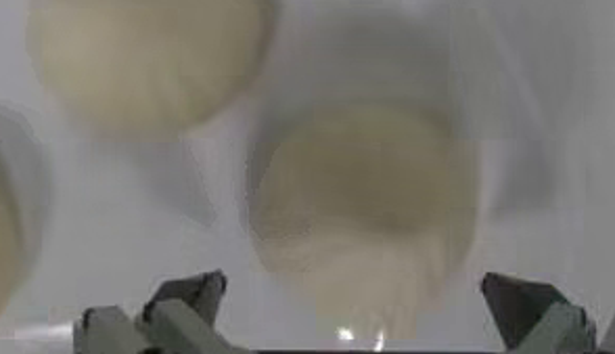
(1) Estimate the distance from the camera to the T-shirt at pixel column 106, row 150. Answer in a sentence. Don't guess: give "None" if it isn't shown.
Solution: None
(2) Locate a bun and estimate the distance from the camera (inches). Don't guess: give "None" if it isn't shown.
Solution: column 365, row 206, 10.4 inches
